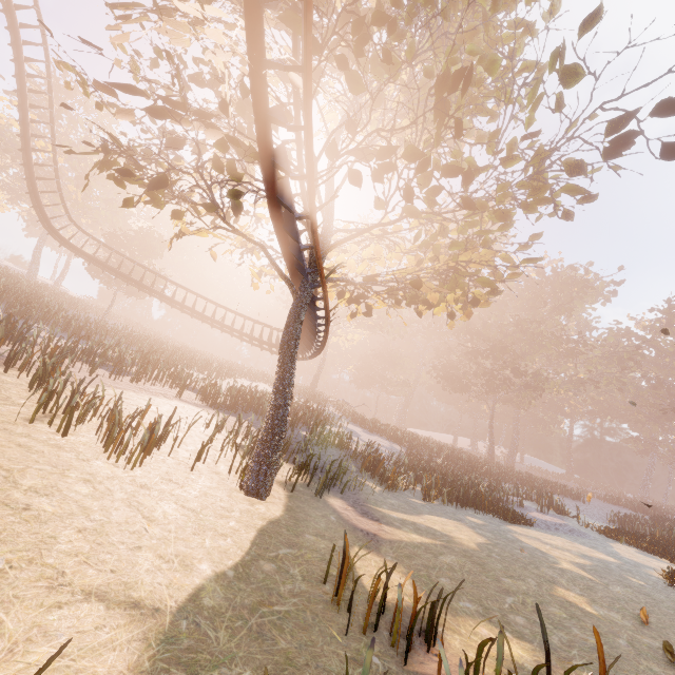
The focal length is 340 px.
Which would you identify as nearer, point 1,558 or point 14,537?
point 1,558

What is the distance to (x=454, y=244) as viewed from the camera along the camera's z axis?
10.8m

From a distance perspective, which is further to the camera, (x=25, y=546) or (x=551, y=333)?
(x=551, y=333)

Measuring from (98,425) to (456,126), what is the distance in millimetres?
11837

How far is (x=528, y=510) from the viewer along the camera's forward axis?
2067cm

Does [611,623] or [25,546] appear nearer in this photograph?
[25,546]

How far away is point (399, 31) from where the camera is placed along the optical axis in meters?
9.08

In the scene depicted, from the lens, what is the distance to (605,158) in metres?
8.53

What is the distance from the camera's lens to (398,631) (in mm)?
5375

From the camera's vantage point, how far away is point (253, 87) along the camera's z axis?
692cm

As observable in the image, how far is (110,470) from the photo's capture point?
7469 mm

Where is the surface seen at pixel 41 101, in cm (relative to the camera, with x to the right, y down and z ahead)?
(-3558, -2835, 4059)

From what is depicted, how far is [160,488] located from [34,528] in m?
2.65

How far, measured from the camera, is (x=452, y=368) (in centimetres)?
4828

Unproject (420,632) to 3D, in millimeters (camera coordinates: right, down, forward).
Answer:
(1302, 4637, 5309)

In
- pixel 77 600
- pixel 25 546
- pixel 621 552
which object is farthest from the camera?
pixel 621 552

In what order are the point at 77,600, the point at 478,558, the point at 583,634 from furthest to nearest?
the point at 478,558 > the point at 583,634 > the point at 77,600

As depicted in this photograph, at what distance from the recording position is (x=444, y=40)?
1080 cm

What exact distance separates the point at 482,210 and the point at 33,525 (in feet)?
41.4

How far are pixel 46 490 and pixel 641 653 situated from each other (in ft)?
36.9

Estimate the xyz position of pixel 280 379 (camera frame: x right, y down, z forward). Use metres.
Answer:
(-1.72, 1.25, 10.10)

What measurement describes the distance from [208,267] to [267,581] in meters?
69.8

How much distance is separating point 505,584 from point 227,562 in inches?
260
